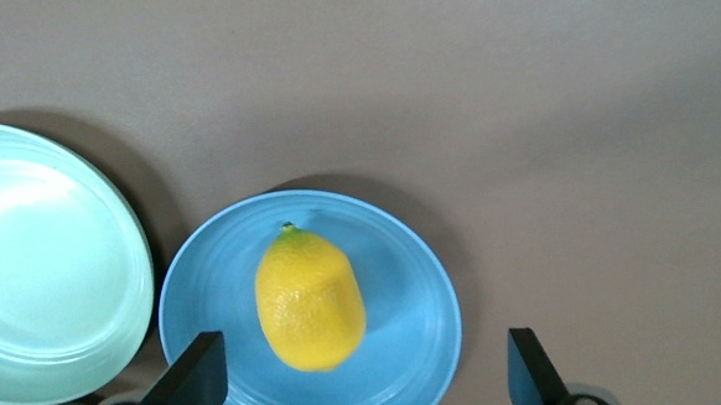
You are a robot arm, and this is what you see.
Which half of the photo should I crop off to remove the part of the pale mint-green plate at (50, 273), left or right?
Left
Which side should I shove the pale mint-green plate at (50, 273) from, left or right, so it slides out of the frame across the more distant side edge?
Left
